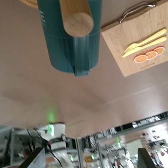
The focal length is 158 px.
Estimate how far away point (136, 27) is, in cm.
50.3
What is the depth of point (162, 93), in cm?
114.4
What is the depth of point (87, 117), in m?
1.262
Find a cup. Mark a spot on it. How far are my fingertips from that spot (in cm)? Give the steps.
Where the fingertips would meet: pixel (91, 156), depth ≈ 16.4 cm
Cup: pixel (72, 47), depth ≈ 15.8 cm
Forward = object depth - fingertip depth = 15.8 - 16.4 = -0.6 cm
Right of the fingertips ≈ -1.9 cm
Down from the fingertips ≈ -11.3 cm
Distance = sqrt(forward^2 + right^2 + down^2) = sqrt((-0.6)^2 + (-1.9)^2 + (-11.3)^2) = 11.5 cm
